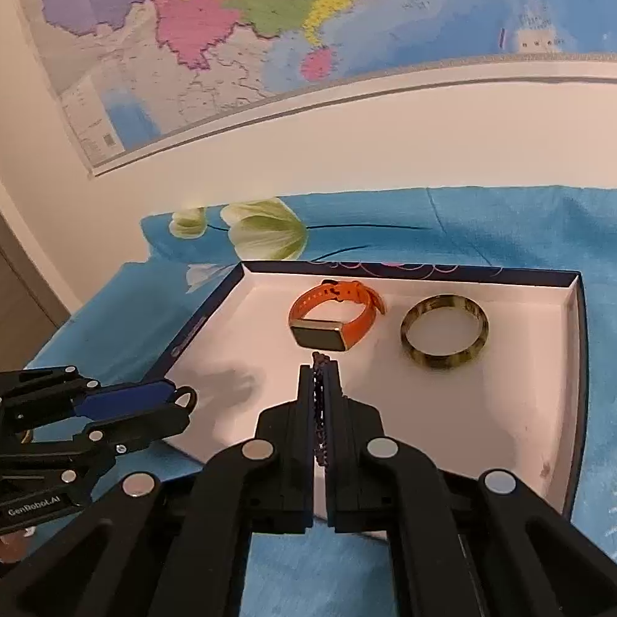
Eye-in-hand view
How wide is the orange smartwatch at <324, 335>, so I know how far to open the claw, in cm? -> About 6.8 centimeters.
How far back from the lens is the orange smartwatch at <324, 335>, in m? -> About 0.266 meters.
